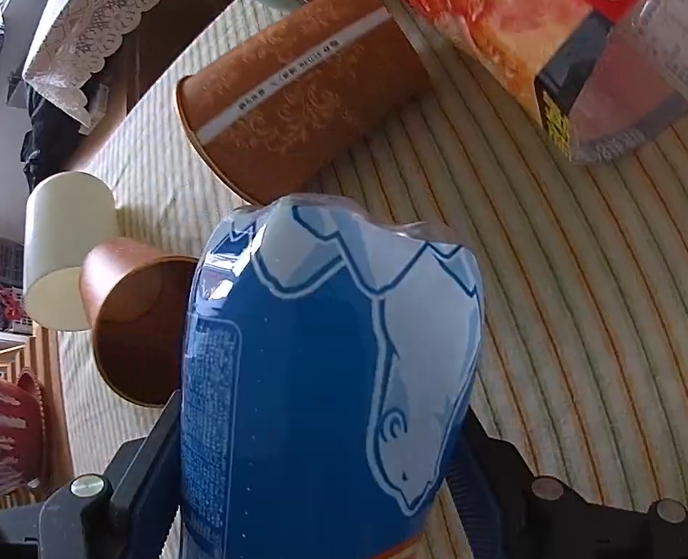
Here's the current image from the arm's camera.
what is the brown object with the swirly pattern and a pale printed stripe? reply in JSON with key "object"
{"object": "paper cup"}
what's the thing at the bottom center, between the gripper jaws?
blue plastic-wrapped package
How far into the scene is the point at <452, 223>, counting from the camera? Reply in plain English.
The point at <452, 223> is at a depth of 160 mm.
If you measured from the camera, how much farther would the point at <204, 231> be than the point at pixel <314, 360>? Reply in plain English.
Relative to the point at pixel <314, 360>, the point at <204, 231> is further back by 172 mm.
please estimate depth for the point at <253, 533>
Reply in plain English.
The point at <253, 533> has a depth from the camera of 68 mm.
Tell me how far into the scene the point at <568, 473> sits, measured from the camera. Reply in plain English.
The point at <568, 473> has a depth from the camera of 122 mm.
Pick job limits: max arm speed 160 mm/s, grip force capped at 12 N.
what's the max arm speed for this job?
The max arm speed is 160 mm/s.
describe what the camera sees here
A gripper holds a blue plastic-wrapped package over a striped cloth, with brown and off-white cups and a red-orange food package around it.
